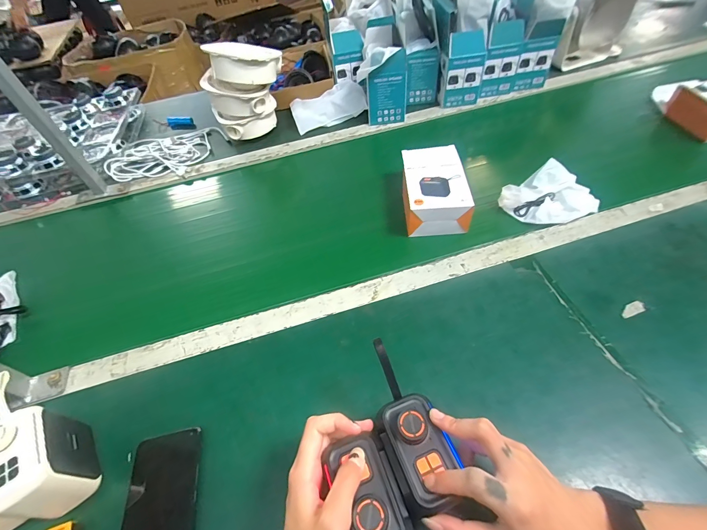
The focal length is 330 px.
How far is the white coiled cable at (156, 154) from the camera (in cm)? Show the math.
Opposite edges: (103, 168), (211, 149)
Actual size: about 26.0 cm
Apparent size = sqrt((211 - 103)^2 + (168 - 149)^2) = 110 px
Depth = focal length * actual size / apparent size = 330 * 26.0 / 110 = 78.0 cm
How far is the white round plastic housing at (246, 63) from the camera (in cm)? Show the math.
Opposite edges: (200, 48), (281, 59)
Actual size: about 17.1 cm
Apparent size = sqrt((281 - 200)^2 + (59 - 48)^2) = 82 px
Depth = focal length * actual size / apparent size = 330 * 17.1 / 82 = 68.8 cm
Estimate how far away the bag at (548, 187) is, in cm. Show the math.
Opposite edges: (497, 201), (599, 201)
Actual size: about 16.8 cm
Apparent size = 599 - 497 = 102 px
Depth = focal length * actual size / apparent size = 330 * 16.8 / 102 = 54.4 cm
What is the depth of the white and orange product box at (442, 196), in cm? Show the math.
Opposite edges: (437, 146), (437, 235)
Actual size: about 15.5 cm
Apparent size = 235 - 146 = 89 px
Depth = focal length * actual size / apparent size = 330 * 15.5 / 89 = 57.5 cm
